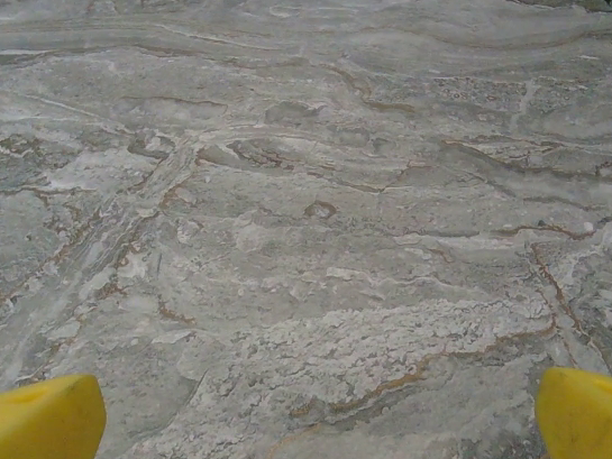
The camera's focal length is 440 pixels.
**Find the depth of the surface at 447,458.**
13.9 centimetres

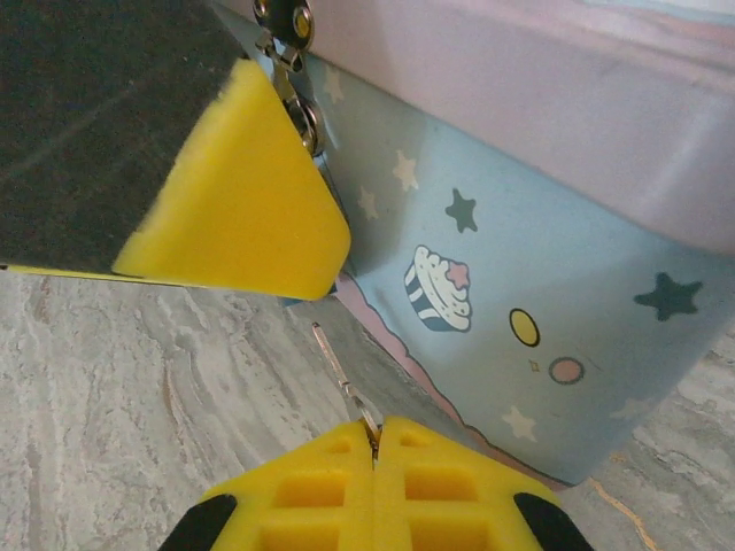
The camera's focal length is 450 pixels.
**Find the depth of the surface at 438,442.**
8.0 centimetres

